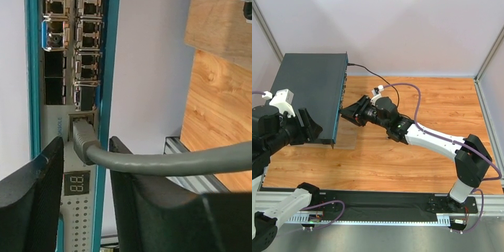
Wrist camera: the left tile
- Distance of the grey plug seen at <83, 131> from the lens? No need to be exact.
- Approximately 13 cm.
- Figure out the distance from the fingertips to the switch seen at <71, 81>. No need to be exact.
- I estimate 4 cm.
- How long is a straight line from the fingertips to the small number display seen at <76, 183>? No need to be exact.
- About 3 cm.
